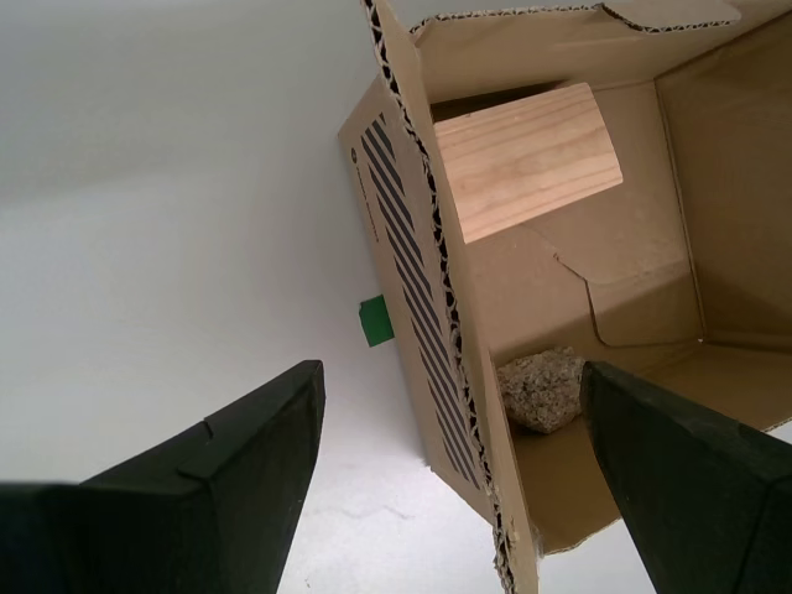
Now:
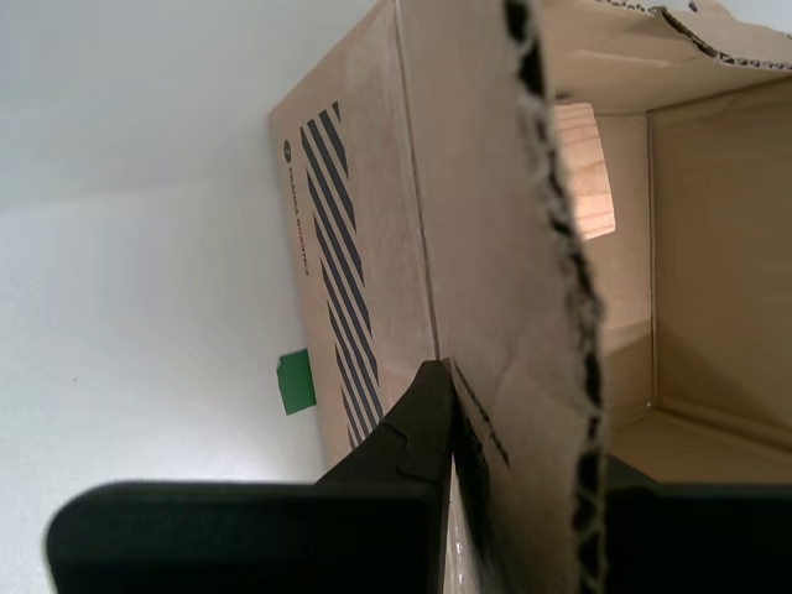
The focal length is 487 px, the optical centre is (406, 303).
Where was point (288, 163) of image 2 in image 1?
[355, 164]
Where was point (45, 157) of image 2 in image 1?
[199, 185]
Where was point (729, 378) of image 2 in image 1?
[765, 300]
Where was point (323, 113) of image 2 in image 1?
[374, 122]
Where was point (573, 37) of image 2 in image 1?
[544, 36]
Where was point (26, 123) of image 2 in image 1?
[188, 165]
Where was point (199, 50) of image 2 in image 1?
[286, 97]
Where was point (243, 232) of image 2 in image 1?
[329, 220]
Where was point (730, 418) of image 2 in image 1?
[773, 338]
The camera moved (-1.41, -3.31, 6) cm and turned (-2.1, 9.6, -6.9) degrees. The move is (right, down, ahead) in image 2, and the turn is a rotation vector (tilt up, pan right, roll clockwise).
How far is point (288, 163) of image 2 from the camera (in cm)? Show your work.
Match in image 1: (355, 164)
Lens distortion: small
With the camera's turn undone = (355, 164) rotated by (2.1, -9.6, 6.9) degrees = (289, 130)
Disparity in y = 130 - 163 = -33 px
Pixels from centre = 130 - 303 = -173 px
Depth = (focal length * move down - pixels from centre * move ahead) / disparity = (487 * (-3.31) - (-173) * 6) / (-33) = (-1611.97 - (-1038)) / (-33) = -573.97 / (-33) = 17.4 cm
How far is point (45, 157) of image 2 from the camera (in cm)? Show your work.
Match in image 1: (199, 185)
Lens distortion: small
With the camera's turn undone = (199, 185) rotated by (2.1, -9.6, 6.9) degrees = (111, 122)
Disparity in x = 111 - 45 = 66 px
Pixels from centre = 111 - 406 = -295 px
Depth = (focal length * move right - pixels from centre * move ahead) / disparity = (487 * (-1.41) - (-295) * 6) / 66 = (-686.67 - (-1770)) / 66 = 1083.33 / 66 = 16.4 cm
